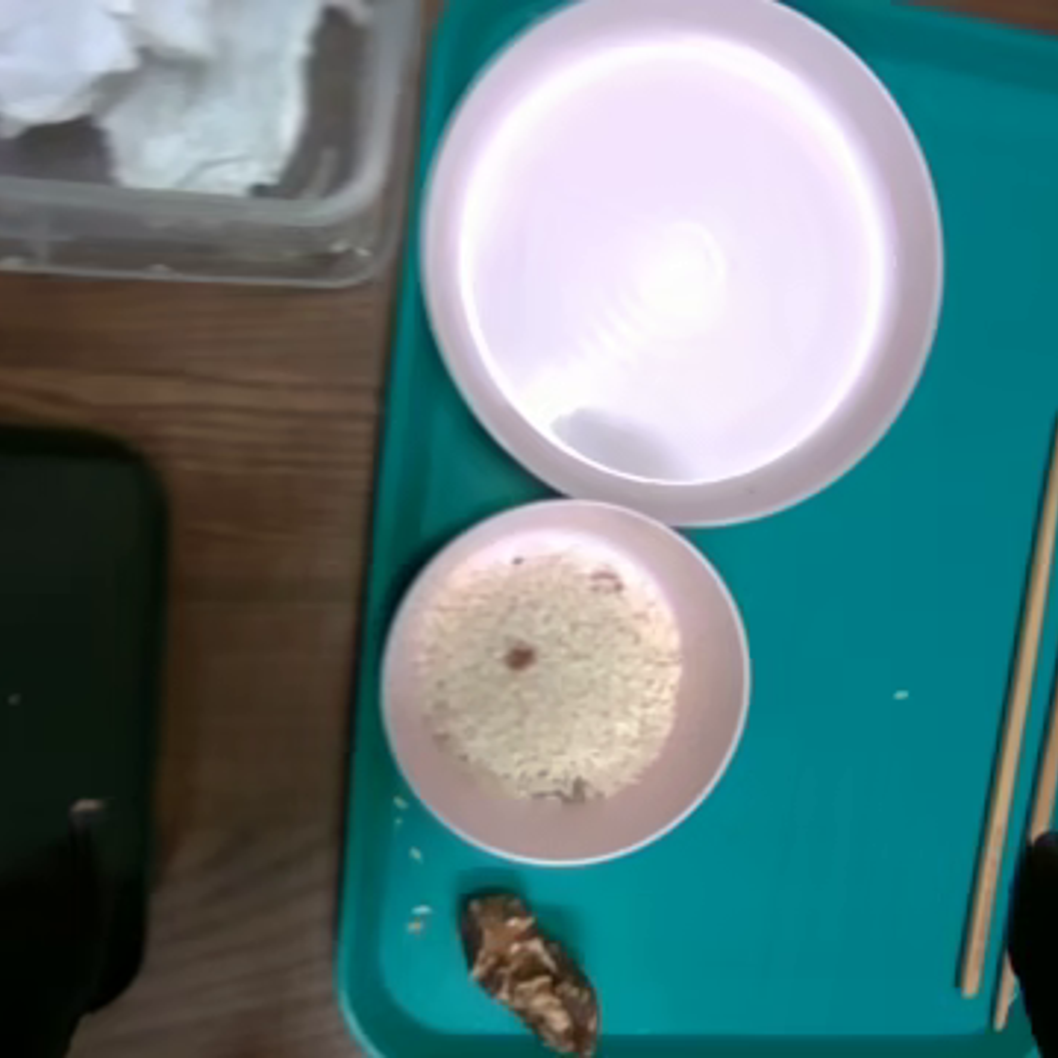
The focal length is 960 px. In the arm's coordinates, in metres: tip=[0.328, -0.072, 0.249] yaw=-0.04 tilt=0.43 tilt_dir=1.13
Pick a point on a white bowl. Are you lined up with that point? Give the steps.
White bowl: pixel (683, 245)
Going straight down, the gripper lands at: (437, 591)
Offset right in the picture ≈ 0.088 m
Offset up in the picture ≈ 0.124 m
Picture right, in the arm's axes = (cos(yaw), sin(yaw)) = (cos(-0.04), sin(-0.04)) = (0.999, -0.040)
Picture up, in the arm's axes = (-sin(yaw), cos(yaw)) = (0.040, 0.999)
Move = offset right × picture right + offset up × picture up = 0.088 × (0.999, -0.040) + 0.124 × (0.040, 0.999) = (0.093, 0.120) m
Target = tip + move = (0.328, -0.072) + (0.093, 0.120) = (0.421, 0.048) m
Length of the move = √(0.093² + 0.120²) = 0.152 m
Lined up (within 0.02 m)? 0.152 ≥ 0.02, so no
